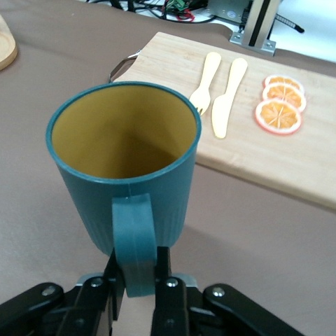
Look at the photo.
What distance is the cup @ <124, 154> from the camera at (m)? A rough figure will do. 0.20 metres
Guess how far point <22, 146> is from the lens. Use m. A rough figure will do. 0.31 metres
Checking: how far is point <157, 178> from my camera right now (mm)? 123 millimetres
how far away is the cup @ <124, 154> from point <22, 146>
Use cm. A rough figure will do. 17 centimetres
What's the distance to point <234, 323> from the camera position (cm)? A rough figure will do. 10 centimetres
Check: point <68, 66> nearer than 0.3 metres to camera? No
